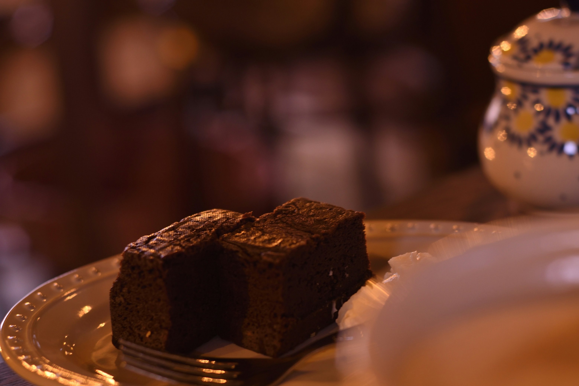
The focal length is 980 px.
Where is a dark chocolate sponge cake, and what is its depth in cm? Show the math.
Location: (240, 277)
Edge pixels: (110, 305), (364, 252)
Apparent span = sqrt((364 - 110)**2 + (305 - 252)**2) = 259 px
Physical span ~ 10.3 cm
Depth = focal length * physical span / apparent span = 980 * 10.3 / 259 = 39.0 cm
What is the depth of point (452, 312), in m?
0.232
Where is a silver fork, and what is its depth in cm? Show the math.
Location: (219, 366)
Edge pixels: (121, 364), (337, 339)
Apparent span = sqrt((337 - 121)**2 + (364 - 339)**2) = 217 px
Physical span ~ 7.9 cm
Depth = focal length * physical span / apparent span = 980 * 7.9 / 217 = 35.7 cm
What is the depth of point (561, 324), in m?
0.228
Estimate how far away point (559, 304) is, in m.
0.233
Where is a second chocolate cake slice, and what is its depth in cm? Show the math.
Location: (290, 274)
Edge pixels: (227, 338), (351, 211)
Apparent span = sqrt((351 - 227)**2 + (338 - 211)**2) = 177 px
Physical span ~ 7.1 cm
Depth = focal length * physical span / apparent span = 980 * 7.1 / 177 = 39.3 cm
